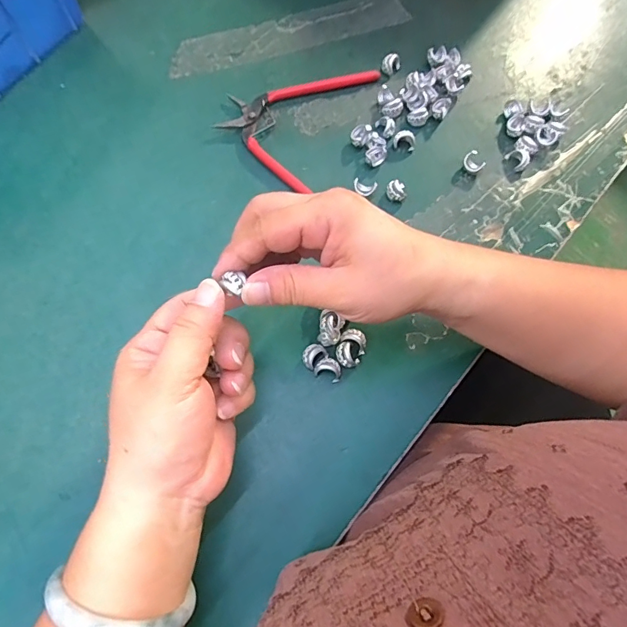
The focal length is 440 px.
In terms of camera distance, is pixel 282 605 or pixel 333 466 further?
pixel 333 466

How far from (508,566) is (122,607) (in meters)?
0.161

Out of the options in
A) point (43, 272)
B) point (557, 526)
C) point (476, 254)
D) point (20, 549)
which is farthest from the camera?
point (43, 272)

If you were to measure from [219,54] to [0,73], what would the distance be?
181 millimetres

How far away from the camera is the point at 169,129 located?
1.203 feet

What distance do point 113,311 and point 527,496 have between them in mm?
282

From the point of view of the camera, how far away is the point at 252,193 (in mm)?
353

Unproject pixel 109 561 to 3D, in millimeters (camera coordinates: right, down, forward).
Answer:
(-89, 108, 191)

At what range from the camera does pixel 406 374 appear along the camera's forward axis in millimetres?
308

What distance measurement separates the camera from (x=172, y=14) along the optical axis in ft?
1.346

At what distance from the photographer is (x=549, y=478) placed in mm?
183

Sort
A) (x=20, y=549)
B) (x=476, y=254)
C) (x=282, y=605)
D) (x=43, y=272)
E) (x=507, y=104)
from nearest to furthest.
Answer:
(x=282, y=605) → (x=476, y=254) → (x=20, y=549) → (x=43, y=272) → (x=507, y=104)

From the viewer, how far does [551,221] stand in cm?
35.1

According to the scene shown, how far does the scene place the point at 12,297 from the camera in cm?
31.8

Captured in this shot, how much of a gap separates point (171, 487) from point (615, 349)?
0.819 ft

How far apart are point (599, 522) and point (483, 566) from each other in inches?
1.78

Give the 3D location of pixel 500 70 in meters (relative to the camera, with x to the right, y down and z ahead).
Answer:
(0.169, -0.219, 0.395)

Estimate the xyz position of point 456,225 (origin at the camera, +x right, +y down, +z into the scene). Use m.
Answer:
(0.114, -0.070, 0.348)

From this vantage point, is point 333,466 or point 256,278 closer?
point 256,278

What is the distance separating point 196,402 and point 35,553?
167mm

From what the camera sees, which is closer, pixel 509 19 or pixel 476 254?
pixel 476 254

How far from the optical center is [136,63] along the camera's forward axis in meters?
0.390

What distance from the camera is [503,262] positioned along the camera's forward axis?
238 mm
